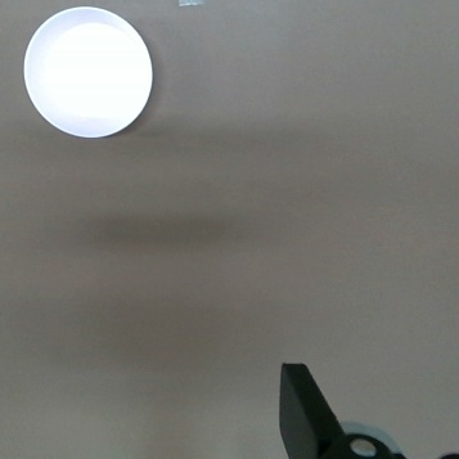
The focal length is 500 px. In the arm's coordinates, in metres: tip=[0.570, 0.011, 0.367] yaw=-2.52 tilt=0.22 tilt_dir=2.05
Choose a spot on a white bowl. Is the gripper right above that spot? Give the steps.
White bowl: pixel (88, 63)
Going straight down, the gripper lands at: (168, 136)
Gap right in the image ≈ -0.078 m
Gap up in the image ≈ 0.075 m
Image right, in the arm's axes = (cos(yaw), sin(yaw)) = (cos(-2.52), sin(-2.52)) = (-0.813, -0.582)
Image up, in the arm's axes = (-sin(yaw), cos(yaw)) = (0.582, -0.813)
Move = gap right × image right + gap up × image up = -0.078 × (-0.813, -0.582) + 0.075 × (0.582, -0.813) = (0.107, -0.016) m
Target = tip + move = (0.570, 0.011) + (0.107, -0.016) = (0.677, -0.005) m
Distance to move = √(0.107² + (-0.016)²) = 0.108 m
Lined up (within 0.02 m)? 0.108 ≥ 0.02, so no
